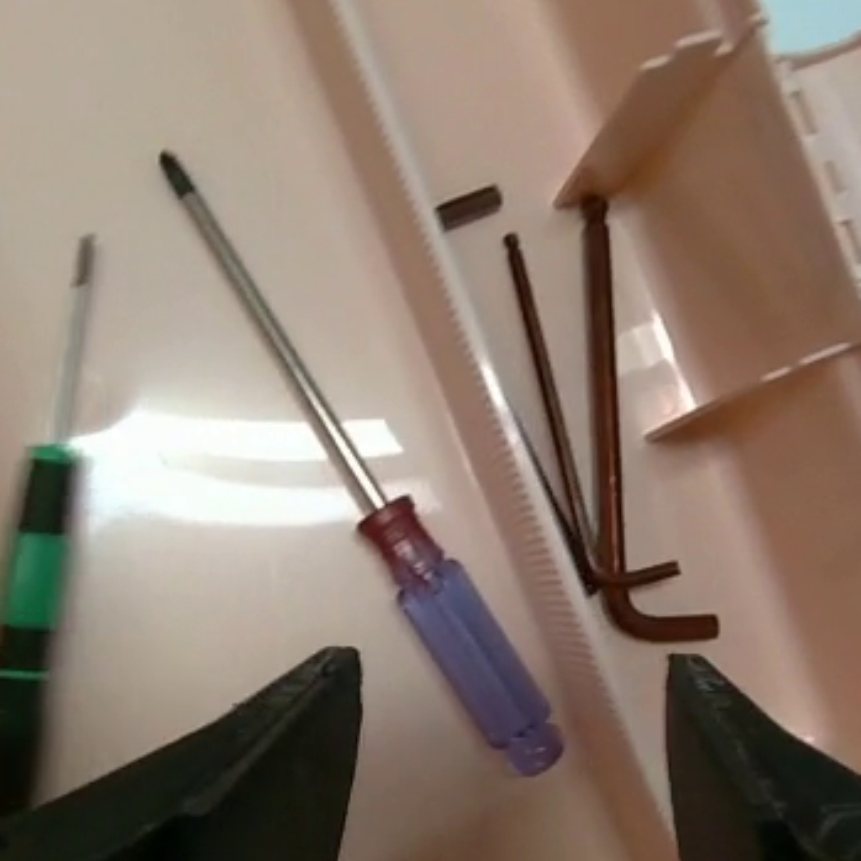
[request] If the photo were cut vertically halfway between the green-handled screwdriver at (20, 655) and the purple-handled screwdriver at (477, 667), would the green-handled screwdriver at (20, 655) be on the right or left piece?
A. right
B. left
[reply] B
[request] In a left-right flipped copy of this picture, which side would the green-handled screwdriver at (20, 655) be on relative to the purple-handled screwdriver at (477, 667), left or right?
A. right
B. left
[reply] A
